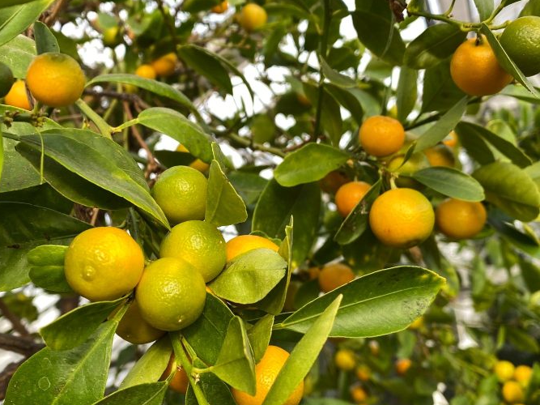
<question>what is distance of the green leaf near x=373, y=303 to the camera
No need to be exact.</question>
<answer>approximately 15 in</answer>
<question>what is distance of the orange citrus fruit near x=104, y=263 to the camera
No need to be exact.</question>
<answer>approximately 13 in</answer>
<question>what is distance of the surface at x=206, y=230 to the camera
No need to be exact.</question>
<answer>approximately 14 in</answer>
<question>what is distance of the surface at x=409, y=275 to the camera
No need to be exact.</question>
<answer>approximately 15 in</answer>
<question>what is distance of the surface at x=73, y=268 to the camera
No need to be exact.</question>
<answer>approximately 13 in</answer>
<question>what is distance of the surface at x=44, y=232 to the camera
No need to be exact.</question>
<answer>approximately 15 in</answer>
